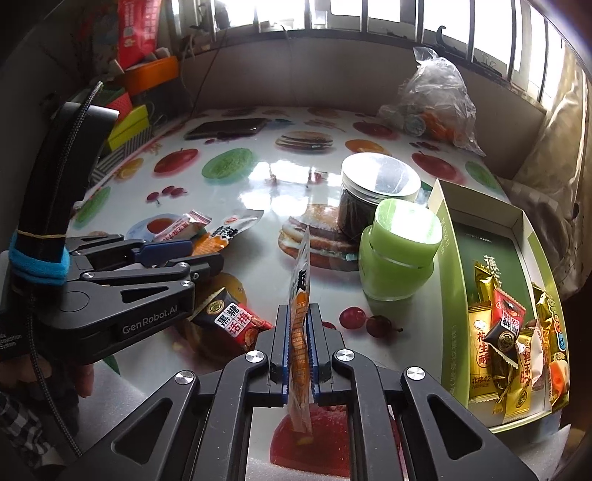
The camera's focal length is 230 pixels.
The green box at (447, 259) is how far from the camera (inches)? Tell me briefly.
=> The camera is 6.4 inches from the green box at (447, 259).
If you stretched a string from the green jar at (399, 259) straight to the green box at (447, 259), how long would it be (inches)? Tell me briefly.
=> I get 2.9 inches.
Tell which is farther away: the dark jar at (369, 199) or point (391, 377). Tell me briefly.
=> The dark jar at (369, 199) is the farther one.
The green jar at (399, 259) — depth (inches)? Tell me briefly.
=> It's about 5.1 inches away.
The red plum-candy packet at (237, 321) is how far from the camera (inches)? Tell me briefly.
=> Roughly 5.7 inches.
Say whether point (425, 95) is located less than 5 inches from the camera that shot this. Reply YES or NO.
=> NO
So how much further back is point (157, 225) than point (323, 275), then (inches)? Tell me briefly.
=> 1.9 inches farther.
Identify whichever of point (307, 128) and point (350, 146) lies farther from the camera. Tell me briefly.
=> Point (307, 128), I'd say.
